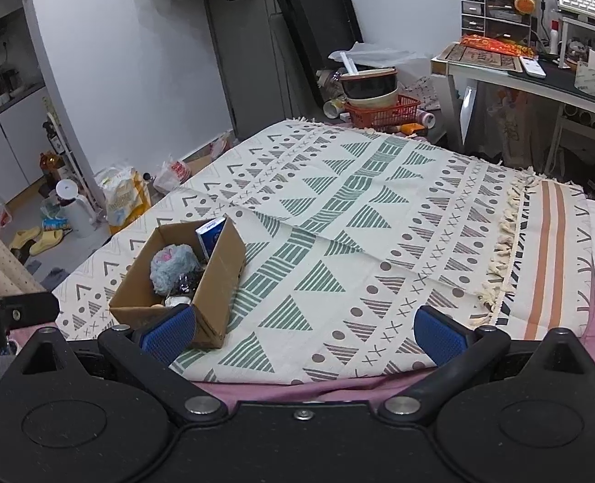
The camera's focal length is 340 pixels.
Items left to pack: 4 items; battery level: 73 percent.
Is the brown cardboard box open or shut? It is open.
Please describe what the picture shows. A black gripper with blue pads faces a surface covered by a patterned cloth, on which a cardboard box holding several items rests, with a cluttered room behind it.
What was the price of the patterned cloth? The price of the cloth cannot be determined from the photo.
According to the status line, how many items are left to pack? 4 items
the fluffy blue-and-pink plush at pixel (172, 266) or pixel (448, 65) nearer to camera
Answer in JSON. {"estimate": "fluffy blue-and-pink plush at pixel (172, 266)"}
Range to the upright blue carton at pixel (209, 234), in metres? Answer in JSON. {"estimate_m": 0.520}
